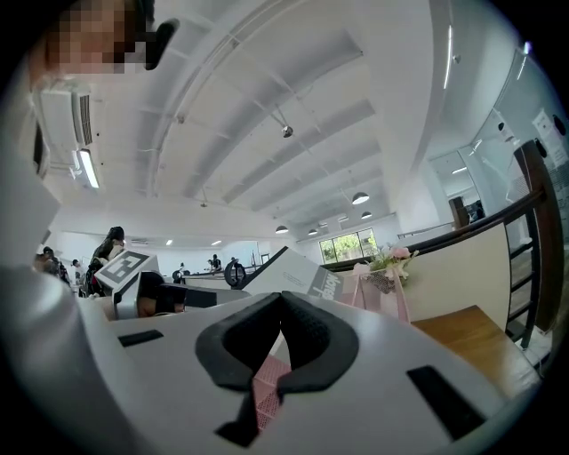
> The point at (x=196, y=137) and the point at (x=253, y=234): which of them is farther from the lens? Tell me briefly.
The point at (x=253, y=234).
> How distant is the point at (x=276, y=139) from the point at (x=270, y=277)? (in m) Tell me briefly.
Close to 3.43 m.
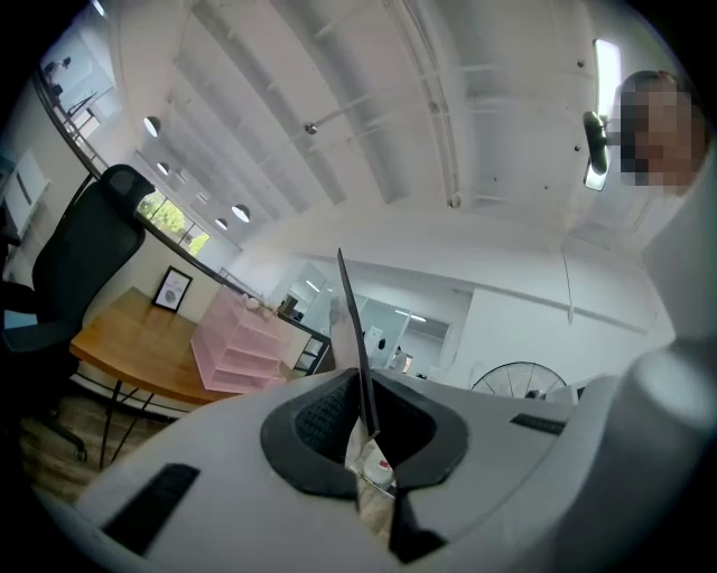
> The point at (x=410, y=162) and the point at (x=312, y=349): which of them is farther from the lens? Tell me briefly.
The point at (x=410, y=162).
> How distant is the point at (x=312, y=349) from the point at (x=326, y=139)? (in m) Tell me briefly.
Close to 3.40 m.
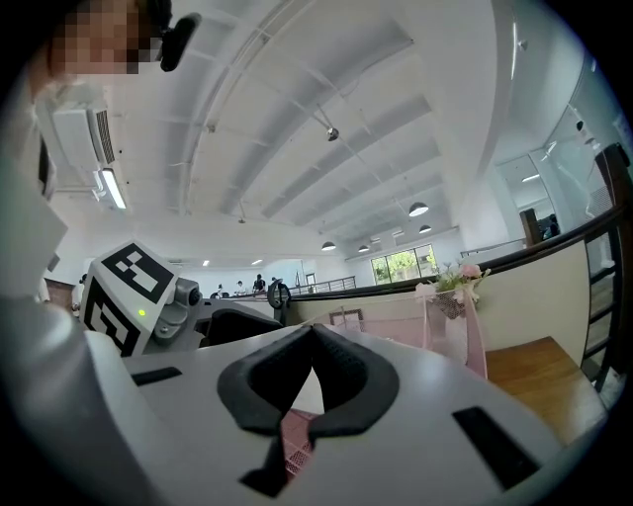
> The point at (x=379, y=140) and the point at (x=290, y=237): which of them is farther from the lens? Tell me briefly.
The point at (x=290, y=237).
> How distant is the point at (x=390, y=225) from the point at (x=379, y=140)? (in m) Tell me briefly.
Close to 3.86 m.
